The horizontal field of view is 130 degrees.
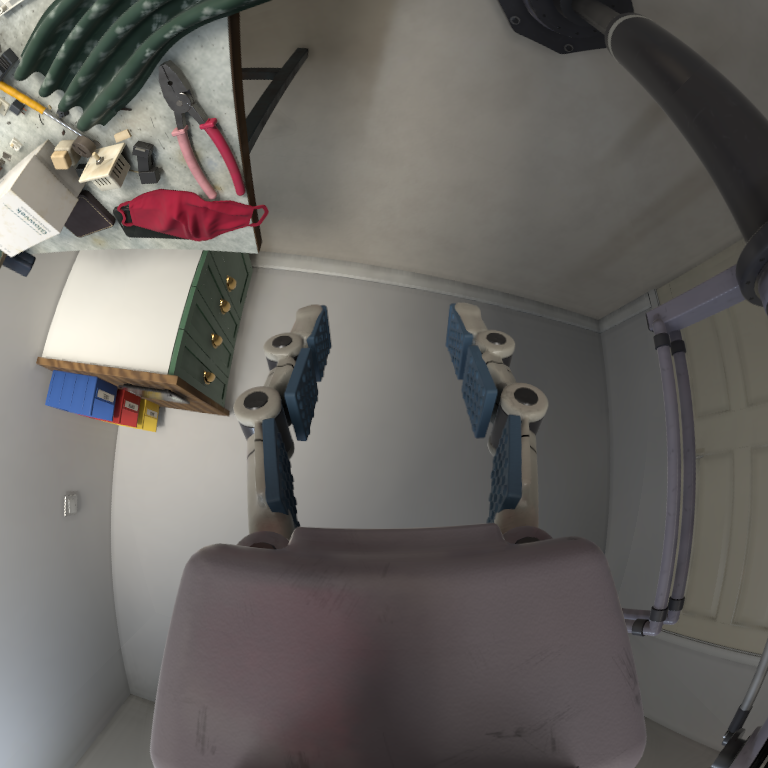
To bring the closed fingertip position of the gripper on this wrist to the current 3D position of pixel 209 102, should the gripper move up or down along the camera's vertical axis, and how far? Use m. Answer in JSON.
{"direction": "up", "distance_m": 0.263}

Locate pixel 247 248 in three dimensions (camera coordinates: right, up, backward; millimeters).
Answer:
(-218, 217, -481)

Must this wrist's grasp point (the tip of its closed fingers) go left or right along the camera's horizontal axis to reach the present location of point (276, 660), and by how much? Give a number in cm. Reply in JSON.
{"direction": "left", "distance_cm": 1.7}

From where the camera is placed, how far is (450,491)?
157.6 centimetres

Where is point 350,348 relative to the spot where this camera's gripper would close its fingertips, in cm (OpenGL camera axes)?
(-16.6, 15.7, -150.0)

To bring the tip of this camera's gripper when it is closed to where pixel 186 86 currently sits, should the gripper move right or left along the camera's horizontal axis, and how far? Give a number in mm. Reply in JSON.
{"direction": "left", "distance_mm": 188}

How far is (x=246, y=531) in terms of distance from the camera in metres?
1.340

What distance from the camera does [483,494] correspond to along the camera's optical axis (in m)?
1.606

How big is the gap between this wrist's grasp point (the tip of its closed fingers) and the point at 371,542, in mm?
96

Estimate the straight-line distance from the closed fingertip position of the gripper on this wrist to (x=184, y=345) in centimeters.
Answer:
96.1

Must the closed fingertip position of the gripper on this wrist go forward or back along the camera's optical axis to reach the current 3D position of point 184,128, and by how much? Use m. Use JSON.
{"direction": "forward", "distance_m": 0.100}

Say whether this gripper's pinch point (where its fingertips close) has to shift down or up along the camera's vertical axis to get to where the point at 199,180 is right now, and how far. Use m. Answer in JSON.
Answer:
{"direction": "up", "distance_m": 0.230}

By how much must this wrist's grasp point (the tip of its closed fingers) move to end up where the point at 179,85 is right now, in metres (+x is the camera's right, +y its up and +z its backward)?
(-0.193, 0.262, -0.046)

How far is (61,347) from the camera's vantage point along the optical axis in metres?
0.751

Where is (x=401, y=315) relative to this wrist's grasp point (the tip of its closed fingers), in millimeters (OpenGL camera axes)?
(89, 341, -1598)

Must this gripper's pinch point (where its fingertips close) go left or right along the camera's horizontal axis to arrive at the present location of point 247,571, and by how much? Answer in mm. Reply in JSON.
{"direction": "left", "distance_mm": 23}

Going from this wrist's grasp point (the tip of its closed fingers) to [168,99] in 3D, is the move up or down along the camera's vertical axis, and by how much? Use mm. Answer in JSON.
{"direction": "up", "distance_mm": 260}

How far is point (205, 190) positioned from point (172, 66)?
17.8 centimetres
